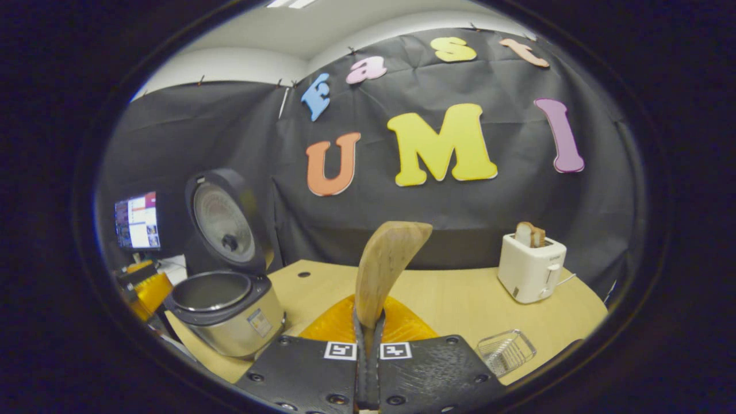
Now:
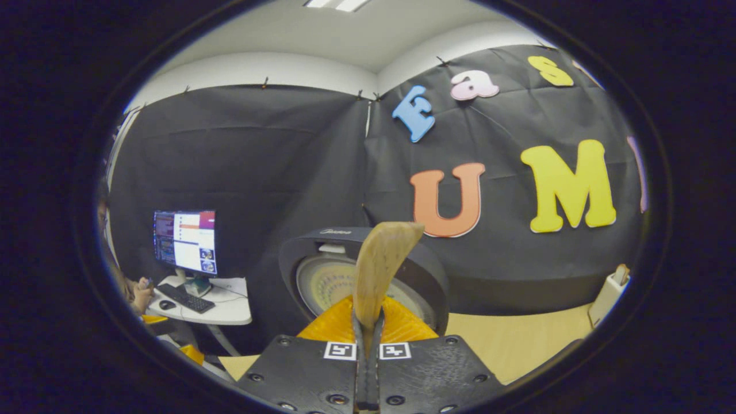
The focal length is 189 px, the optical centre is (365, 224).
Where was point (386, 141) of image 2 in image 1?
[293, 121]
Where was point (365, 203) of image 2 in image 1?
[273, 175]
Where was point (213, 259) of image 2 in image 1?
[156, 233]
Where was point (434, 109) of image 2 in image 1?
[332, 92]
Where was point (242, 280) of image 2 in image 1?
[183, 254]
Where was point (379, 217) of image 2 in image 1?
[284, 185]
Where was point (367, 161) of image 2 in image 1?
[276, 140]
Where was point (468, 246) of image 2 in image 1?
[346, 201]
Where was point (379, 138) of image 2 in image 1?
[289, 119]
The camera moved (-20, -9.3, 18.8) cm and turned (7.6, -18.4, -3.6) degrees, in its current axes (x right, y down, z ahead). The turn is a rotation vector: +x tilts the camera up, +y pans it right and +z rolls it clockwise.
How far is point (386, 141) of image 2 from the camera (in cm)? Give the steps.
Match in image 1: (293, 121)
Lens distortion: too large to triangulate
Estimated depth ≈ 101.6 cm
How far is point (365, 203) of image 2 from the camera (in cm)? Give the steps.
Match in image 1: (273, 175)
Lens distortion: too large to triangulate
Estimated depth ≈ 106.6 cm
